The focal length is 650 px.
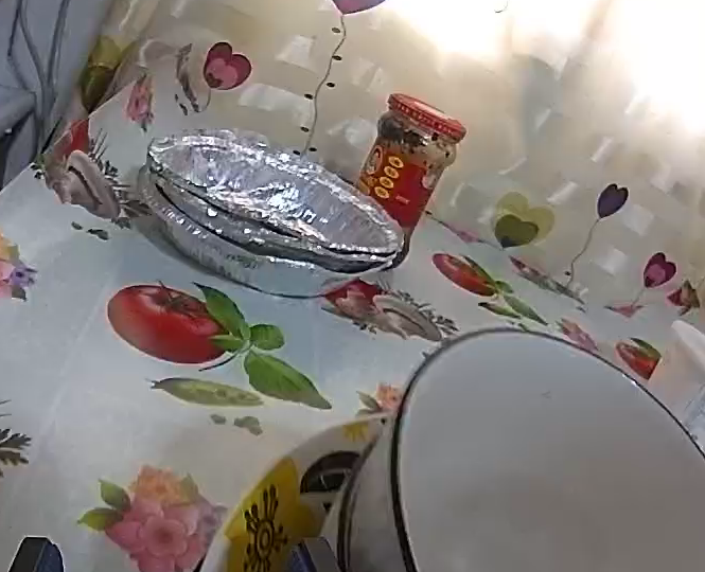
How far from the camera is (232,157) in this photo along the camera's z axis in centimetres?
50.2

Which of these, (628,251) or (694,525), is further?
(628,251)

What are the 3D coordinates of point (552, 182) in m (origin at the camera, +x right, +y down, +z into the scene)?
(0.225, -0.117, 0.695)

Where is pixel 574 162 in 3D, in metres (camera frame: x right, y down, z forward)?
(0.248, -0.138, 0.681)

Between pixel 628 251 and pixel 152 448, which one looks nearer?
pixel 152 448

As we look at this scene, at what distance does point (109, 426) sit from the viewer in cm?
26.1

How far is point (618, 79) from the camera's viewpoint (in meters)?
0.637

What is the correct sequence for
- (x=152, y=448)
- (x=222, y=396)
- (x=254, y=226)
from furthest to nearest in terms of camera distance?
1. (x=254, y=226)
2. (x=222, y=396)
3. (x=152, y=448)

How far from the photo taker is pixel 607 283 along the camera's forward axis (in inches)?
30.15

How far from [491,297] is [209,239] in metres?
0.321

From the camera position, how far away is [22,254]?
0.333 meters

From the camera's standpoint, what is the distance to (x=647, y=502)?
6.59 inches

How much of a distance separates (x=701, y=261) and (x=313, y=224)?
54.6 centimetres

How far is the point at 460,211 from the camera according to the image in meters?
0.712

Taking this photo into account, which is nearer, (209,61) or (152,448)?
(152,448)

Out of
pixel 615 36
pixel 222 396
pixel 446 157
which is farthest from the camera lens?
pixel 615 36

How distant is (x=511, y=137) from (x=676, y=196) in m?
0.230

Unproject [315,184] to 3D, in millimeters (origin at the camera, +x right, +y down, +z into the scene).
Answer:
(-28, -82, 524)

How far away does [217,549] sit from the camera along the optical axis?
13.4cm

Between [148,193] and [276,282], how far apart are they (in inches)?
4.02

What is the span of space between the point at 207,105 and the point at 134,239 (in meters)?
0.269

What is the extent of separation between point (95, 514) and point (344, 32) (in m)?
0.500

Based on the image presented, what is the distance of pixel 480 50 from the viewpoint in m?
0.610
